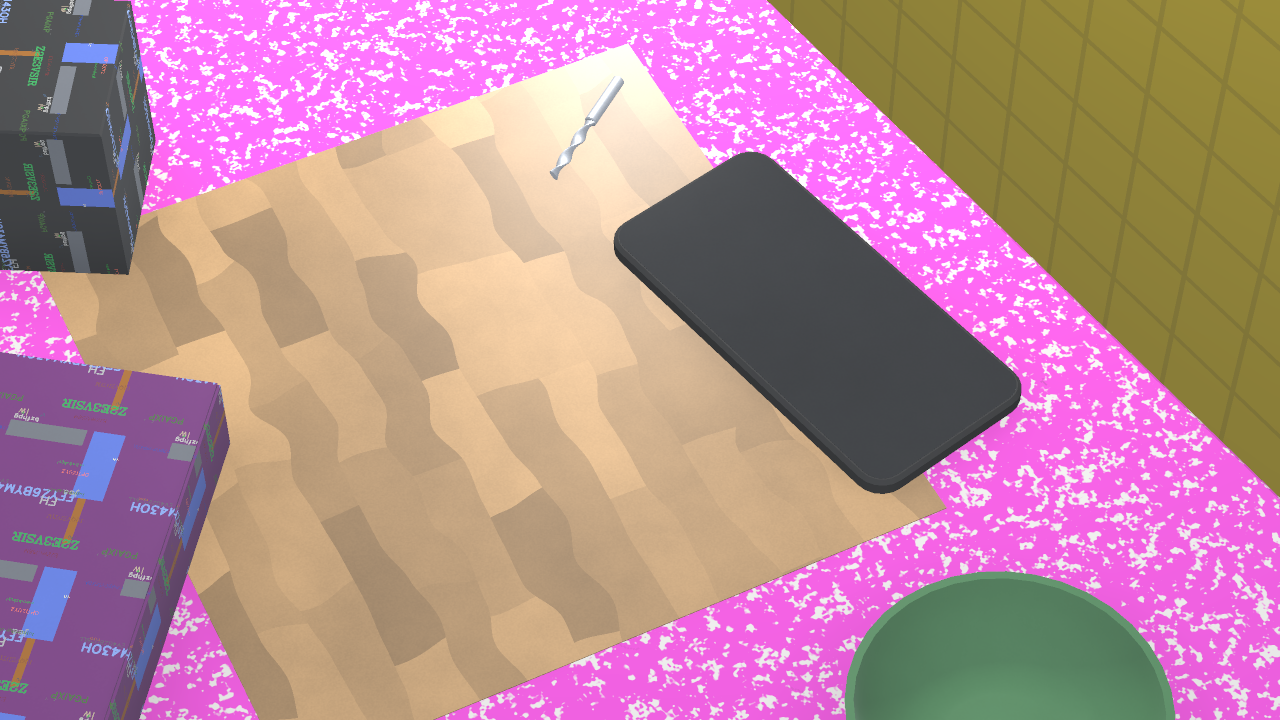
camera range to the spot at pixel (321, 470): 1121 mm
farther of the spot at pixel (430, 31) and the spot at pixel (1120, 682): The spot at pixel (430, 31)
camera-to-phone at (818, 321) distance: 1154 mm
the spot at pixel (908, 646) z distance from camera: 1055 mm
estimated depth of the spot at pixel (1008, 383): 1136 mm
the spot at pixel (893, 485) range from camera: 1110 mm
